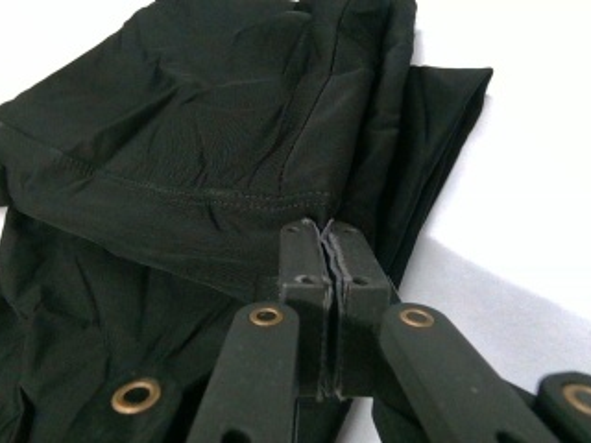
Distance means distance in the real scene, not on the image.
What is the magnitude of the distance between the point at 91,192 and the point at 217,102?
0.219 feet

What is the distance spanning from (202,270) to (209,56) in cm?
11.4

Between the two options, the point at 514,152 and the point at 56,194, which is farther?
the point at 56,194

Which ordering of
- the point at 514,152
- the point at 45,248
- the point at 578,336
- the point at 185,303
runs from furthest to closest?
the point at 45,248, the point at 185,303, the point at 514,152, the point at 578,336

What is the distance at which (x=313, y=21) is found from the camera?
0.576ft

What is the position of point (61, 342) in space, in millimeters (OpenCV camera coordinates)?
(-101, 52, 168)

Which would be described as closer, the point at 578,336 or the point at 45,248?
the point at 578,336

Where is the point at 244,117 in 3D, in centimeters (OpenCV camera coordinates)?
(-2.1, -4.4, 16.8)

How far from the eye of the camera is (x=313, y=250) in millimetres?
91

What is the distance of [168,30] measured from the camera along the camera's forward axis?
21.5 cm

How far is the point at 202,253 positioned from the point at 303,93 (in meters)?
0.075

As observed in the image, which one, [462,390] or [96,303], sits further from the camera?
[96,303]

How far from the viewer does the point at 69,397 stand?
15.5 centimetres

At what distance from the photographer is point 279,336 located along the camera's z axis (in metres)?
0.063

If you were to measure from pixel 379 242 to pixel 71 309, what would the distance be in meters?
0.141

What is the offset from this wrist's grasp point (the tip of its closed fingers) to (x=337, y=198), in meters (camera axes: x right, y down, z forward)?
(0.009, -0.013, 0.005)

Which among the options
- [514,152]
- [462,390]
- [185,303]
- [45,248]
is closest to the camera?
[462,390]

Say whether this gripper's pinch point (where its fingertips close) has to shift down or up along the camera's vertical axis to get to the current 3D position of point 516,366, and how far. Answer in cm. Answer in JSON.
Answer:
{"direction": "down", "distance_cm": 3.1}

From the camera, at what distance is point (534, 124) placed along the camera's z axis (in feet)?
0.417

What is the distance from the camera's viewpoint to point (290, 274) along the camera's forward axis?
0.080 m

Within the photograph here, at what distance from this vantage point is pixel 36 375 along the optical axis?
0.161 metres

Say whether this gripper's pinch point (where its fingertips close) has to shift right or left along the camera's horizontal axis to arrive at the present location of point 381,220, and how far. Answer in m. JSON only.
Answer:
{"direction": "right", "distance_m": 0.021}

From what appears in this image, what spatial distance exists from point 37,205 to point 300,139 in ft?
0.394

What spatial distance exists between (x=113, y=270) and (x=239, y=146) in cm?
7.8

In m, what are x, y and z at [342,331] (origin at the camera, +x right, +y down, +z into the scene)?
(0.009, 0.021, 0.077)

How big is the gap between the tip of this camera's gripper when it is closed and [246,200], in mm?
38

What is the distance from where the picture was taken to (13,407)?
16.3 cm
